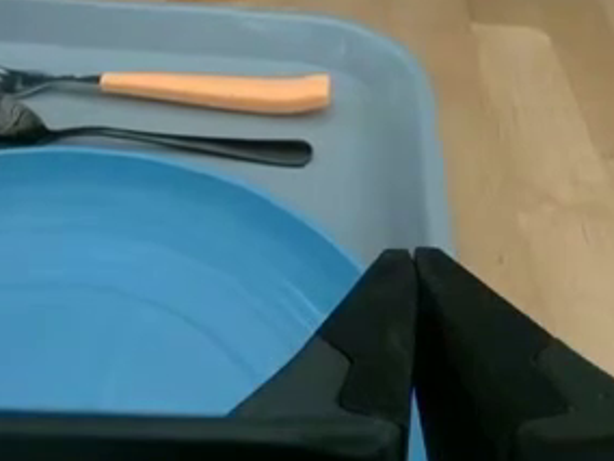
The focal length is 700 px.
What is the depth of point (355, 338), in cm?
7.3
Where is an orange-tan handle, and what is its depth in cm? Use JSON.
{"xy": [241, 94], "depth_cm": 33.8}
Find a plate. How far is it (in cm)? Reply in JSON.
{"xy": [72, 280], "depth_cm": 24.5}
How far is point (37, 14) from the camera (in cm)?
37.4
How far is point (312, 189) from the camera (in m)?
0.300
